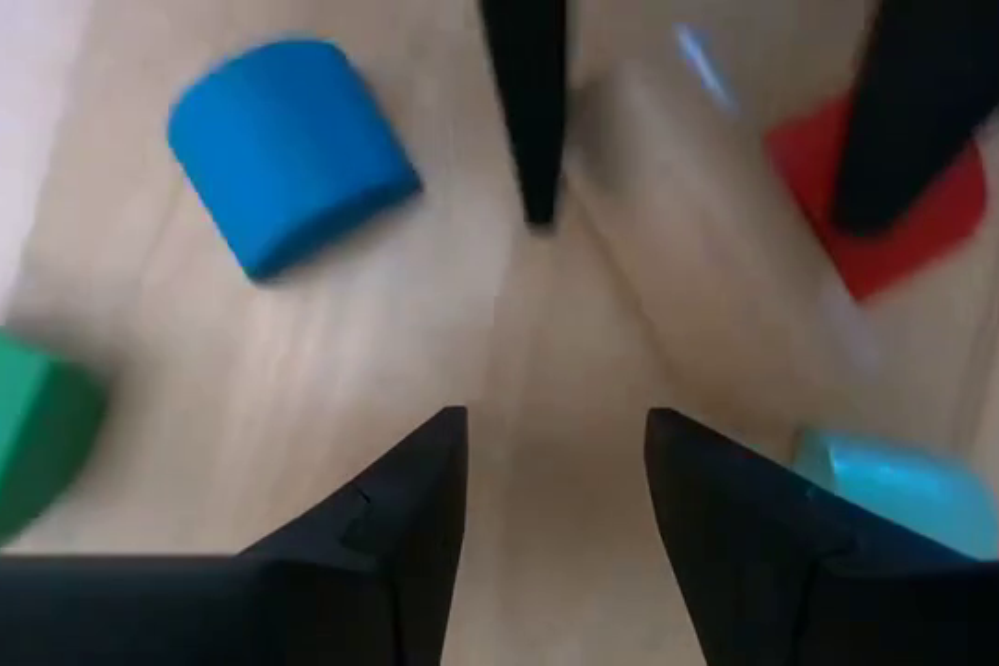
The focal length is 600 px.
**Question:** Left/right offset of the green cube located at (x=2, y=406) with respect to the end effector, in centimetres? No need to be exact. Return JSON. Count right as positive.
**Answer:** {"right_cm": -9}

